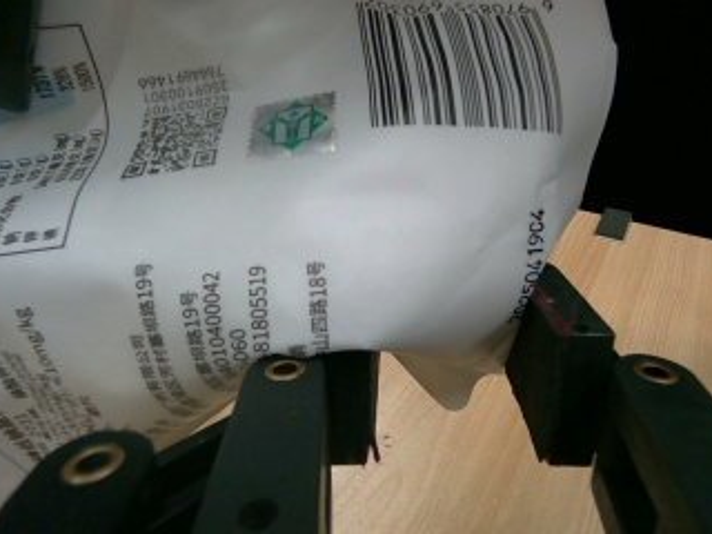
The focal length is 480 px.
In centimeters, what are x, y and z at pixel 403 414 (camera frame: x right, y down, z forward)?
(2.3, 7.1, 23.1)

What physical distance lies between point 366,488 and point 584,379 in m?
0.16

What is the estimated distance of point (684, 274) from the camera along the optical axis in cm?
30.1

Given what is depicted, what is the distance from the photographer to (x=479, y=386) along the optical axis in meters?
0.24

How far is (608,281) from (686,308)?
4.6 cm

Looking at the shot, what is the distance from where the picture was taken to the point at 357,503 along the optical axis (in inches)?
7.74

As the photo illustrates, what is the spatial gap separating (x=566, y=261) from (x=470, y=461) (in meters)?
0.17

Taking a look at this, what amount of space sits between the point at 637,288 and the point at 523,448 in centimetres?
15.0

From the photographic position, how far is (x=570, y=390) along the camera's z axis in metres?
0.07

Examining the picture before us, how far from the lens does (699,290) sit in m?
0.29

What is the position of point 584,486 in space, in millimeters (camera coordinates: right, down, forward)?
(95, 91, 192)

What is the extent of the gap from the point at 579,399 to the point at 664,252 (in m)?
0.31

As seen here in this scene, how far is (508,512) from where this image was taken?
188 mm

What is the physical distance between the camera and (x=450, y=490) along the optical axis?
0.20 meters

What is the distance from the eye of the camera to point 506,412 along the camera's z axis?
8.91 inches

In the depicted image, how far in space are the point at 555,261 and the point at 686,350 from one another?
0.326ft

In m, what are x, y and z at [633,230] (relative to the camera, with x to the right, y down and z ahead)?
(0.208, -0.028, 0.346)

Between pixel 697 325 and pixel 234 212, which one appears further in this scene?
pixel 697 325

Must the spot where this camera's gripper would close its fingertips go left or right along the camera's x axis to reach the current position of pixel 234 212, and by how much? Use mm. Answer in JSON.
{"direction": "left", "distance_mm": 36}

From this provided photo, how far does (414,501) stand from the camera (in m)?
0.20

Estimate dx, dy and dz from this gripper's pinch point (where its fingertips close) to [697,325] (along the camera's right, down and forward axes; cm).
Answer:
(17.9, 2.8, 15.2)
